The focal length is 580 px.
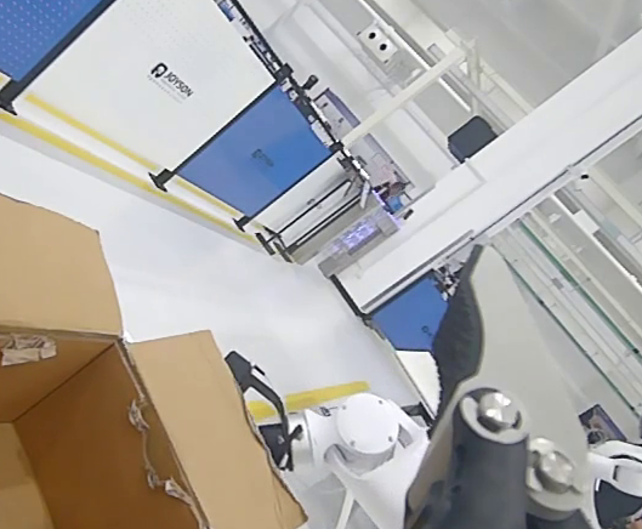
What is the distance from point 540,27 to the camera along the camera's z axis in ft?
27.656

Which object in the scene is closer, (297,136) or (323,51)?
(297,136)

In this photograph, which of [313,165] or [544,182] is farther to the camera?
[544,182]

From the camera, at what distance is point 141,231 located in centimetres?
309.9

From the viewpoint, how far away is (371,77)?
27.253 feet

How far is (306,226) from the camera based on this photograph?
593.8 centimetres

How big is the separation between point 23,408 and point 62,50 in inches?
92.86

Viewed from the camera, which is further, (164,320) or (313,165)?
(313,165)

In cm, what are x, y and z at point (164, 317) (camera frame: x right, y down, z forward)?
(-72.8, 25.4, 269.1)

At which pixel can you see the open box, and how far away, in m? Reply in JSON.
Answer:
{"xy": [79, 434], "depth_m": 0.539}

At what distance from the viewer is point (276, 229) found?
5.620m

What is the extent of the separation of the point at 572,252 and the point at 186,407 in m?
9.273

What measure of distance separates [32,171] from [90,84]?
2.086ft

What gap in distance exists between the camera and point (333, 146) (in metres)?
4.806

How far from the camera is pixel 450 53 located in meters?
8.266

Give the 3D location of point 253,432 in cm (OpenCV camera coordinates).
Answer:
(-7.3, 18.2, 64.0)

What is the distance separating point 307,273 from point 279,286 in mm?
1331

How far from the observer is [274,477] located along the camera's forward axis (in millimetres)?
628
